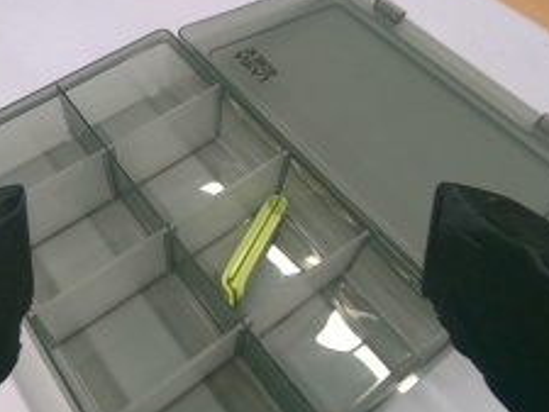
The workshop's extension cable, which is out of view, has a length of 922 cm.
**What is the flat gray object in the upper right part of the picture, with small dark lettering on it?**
It is the translucent lid of the divided box.

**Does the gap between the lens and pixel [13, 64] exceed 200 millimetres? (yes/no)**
yes

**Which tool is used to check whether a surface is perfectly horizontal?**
A spirit level

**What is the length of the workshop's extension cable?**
922 cm

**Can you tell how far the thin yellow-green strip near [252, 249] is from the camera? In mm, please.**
Estimated at 245 millimetres.

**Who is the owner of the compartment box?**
The photograph does not make it possible to tell who owns the box.

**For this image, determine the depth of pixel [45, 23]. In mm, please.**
I'd say 315 millimetres.

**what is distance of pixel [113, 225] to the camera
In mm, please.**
252 millimetres or so.

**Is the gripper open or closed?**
The gripper is open, with its two dark fingers spread wide apart.

